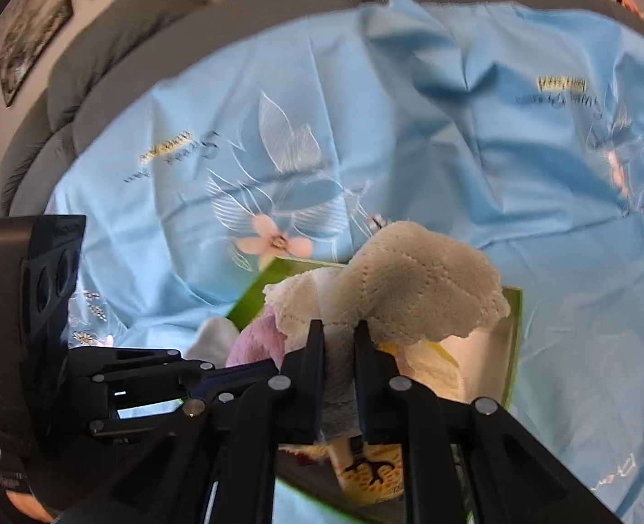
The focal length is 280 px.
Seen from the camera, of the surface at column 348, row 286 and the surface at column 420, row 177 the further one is the surface at column 420, row 177.
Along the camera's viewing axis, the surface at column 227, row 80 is 27cm out.
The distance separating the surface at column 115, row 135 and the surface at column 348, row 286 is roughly 46cm.
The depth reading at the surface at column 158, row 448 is 5cm.
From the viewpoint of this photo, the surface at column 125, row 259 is 38cm away.
